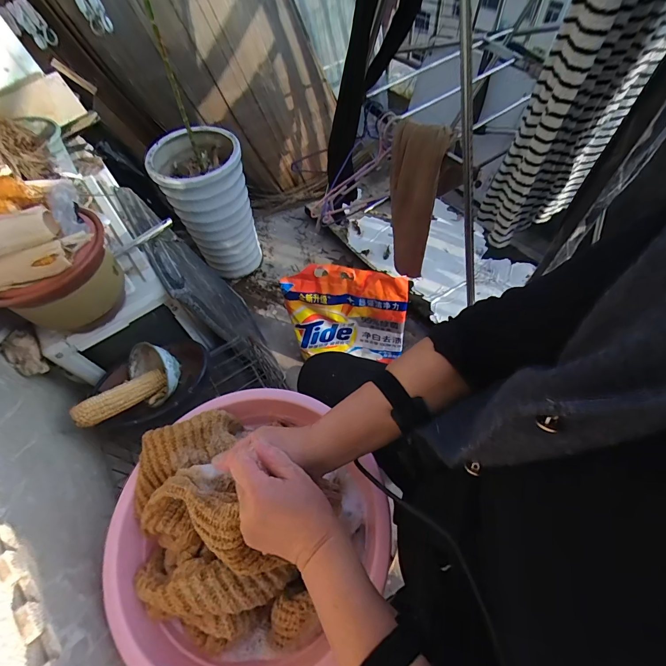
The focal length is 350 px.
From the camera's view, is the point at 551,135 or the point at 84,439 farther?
the point at 84,439

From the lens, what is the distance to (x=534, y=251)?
4.304ft

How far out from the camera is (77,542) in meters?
0.482

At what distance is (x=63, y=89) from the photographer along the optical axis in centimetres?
82.9

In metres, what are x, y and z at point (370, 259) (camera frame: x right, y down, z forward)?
(0.141, -0.275, 1.316)

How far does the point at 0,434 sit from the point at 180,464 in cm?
25.1

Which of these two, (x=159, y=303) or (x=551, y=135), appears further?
(x=159, y=303)

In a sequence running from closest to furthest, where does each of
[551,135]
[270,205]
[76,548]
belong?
[76,548], [551,135], [270,205]

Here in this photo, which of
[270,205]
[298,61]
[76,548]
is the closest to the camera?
[76,548]

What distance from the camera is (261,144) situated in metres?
1.355

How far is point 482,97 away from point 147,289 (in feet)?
3.859

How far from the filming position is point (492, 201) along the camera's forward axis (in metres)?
0.706

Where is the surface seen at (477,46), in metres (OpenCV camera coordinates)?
(0.398, -0.789, 0.970)

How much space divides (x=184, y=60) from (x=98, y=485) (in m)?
1.213

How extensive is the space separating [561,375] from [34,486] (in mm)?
629

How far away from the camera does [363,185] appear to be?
151.4 cm

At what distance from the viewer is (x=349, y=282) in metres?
0.874

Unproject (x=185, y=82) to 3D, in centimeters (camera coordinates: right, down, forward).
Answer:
(-47.2, -80.4, 112.9)

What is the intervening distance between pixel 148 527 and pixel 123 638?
0.111m

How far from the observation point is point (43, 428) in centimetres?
57.6

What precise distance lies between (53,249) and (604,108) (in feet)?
2.953

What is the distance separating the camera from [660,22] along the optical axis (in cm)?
51.4

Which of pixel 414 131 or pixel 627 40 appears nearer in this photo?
pixel 627 40
